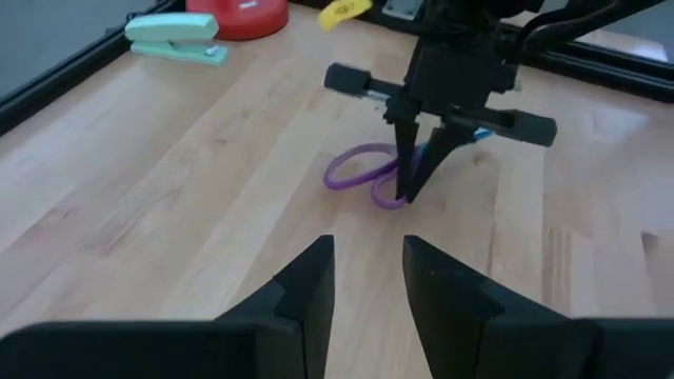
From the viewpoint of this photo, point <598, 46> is 0.510 m away.
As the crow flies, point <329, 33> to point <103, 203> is 0.382 m.
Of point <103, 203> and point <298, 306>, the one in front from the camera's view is point <298, 306>.
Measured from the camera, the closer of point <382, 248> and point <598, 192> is point <382, 248>.
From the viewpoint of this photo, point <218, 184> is 0.331 m away.
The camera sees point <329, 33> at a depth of 0.514 m.
